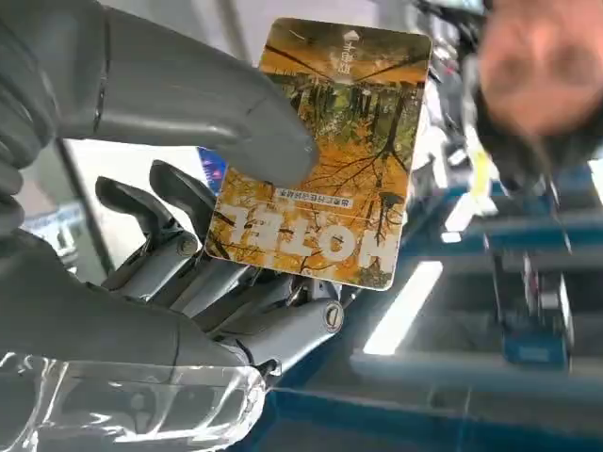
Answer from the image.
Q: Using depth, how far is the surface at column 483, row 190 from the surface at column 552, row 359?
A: Approximately 779 mm
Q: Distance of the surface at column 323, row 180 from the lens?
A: Approximately 121 mm
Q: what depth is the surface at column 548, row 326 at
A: Approximately 1776 mm
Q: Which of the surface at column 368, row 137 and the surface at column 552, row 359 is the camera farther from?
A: The surface at column 552, row 359
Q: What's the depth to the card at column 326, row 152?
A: Approximately 122 mm
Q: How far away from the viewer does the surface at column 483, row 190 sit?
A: Approximately 1767 mm
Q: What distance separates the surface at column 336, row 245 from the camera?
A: Approximately 118 mm
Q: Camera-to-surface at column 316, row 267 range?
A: Approximately 118 mm
